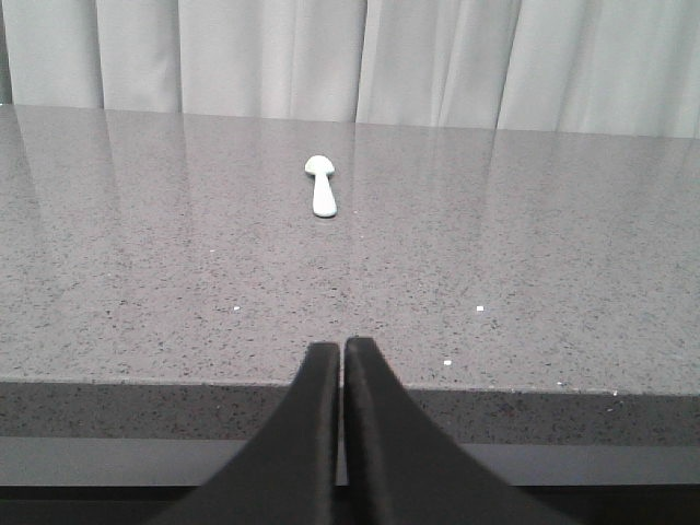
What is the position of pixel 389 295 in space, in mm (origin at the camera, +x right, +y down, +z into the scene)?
(36, 37, 377)

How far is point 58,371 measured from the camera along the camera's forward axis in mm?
287

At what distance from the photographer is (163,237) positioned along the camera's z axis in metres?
0.443

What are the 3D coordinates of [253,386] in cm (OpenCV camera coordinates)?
(-4.4, 7.6, 28.8)

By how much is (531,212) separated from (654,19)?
51.6 centimetres

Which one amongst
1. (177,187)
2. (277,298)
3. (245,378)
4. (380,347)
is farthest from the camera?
(177,187)

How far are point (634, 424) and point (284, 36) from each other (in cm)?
70.6

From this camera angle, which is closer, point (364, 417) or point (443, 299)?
point (364, 417)

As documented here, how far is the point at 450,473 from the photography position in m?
0.072

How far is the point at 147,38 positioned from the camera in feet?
2.685

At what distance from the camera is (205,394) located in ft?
0.945

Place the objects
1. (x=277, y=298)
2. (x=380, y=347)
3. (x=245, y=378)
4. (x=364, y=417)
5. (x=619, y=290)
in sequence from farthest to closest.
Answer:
1. (x=619, y=290)
2. (x=277, y=298)
3. (x=380, y=347)
4. (x=245, y=378)
5. (x=364, y=417)

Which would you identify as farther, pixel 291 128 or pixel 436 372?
pixel 291 128

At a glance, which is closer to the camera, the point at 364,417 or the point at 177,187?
the point at 364,417

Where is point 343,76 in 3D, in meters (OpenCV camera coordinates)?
(0.010, -0.258, 0.854)

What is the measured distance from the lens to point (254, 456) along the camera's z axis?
0.075 metres

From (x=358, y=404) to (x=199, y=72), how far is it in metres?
0.822

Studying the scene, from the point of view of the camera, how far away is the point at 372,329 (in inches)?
13.29

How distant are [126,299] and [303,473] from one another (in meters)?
0.313

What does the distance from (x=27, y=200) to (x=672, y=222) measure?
1.982 feet

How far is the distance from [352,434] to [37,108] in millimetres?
885

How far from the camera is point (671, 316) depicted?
0.372 meters

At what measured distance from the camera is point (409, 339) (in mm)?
331
